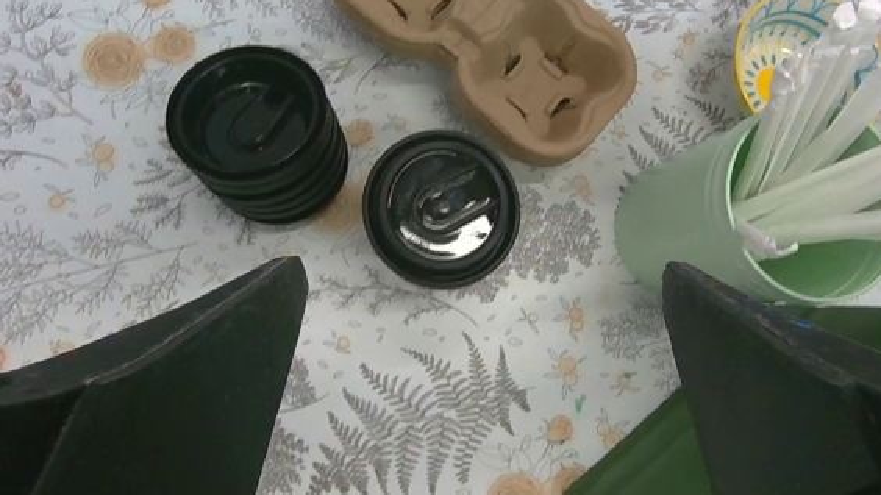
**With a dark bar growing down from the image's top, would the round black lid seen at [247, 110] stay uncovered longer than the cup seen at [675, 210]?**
no

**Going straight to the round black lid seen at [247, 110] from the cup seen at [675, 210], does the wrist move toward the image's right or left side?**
left

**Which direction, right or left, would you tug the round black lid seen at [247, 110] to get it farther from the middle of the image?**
left

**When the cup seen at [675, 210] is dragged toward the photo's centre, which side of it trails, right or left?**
right

